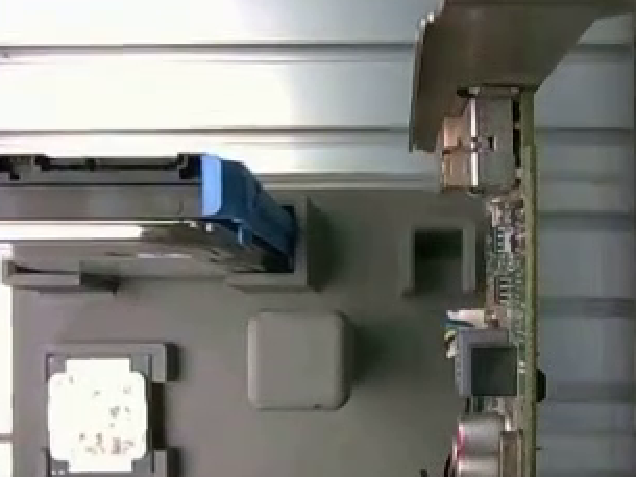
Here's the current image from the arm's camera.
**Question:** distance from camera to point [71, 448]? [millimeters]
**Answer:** 366 mm.

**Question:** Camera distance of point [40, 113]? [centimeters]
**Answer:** 40.9 cm.

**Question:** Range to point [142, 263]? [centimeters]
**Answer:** 31.4 cm.

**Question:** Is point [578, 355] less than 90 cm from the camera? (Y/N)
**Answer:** Y.

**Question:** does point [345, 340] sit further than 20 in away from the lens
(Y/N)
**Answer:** N.

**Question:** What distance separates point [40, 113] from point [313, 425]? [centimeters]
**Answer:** 19.4 cm.

